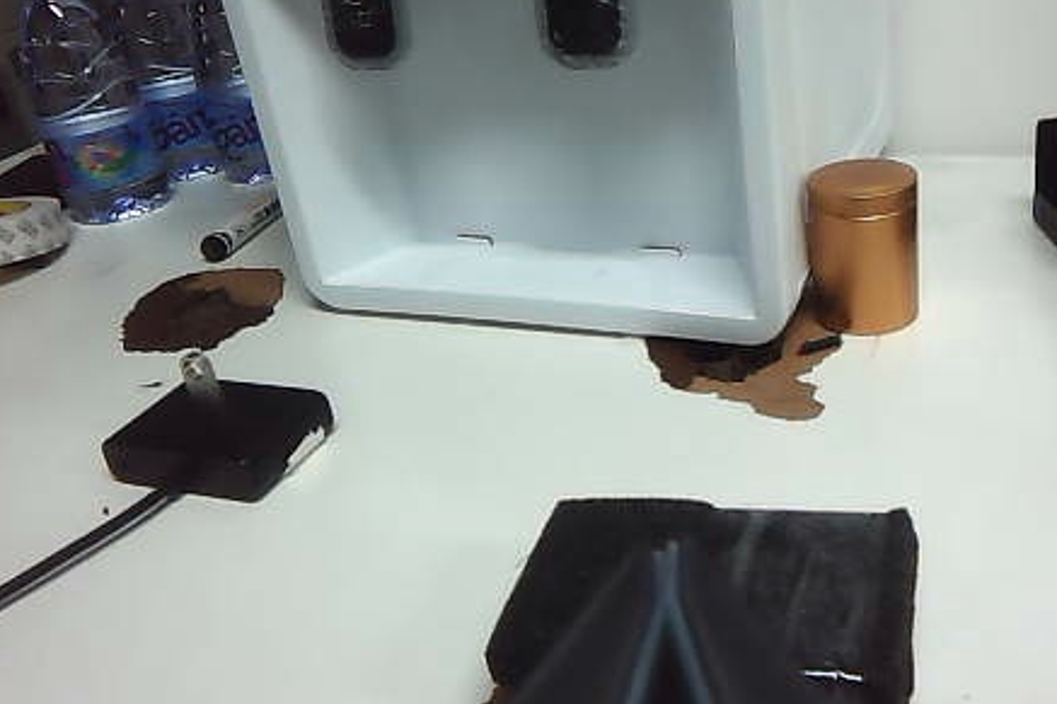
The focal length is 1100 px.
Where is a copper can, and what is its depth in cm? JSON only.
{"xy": [859, 221], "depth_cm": 45.2}
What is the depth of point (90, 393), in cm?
50.5
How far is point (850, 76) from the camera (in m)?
0.549
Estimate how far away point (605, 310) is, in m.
0.483
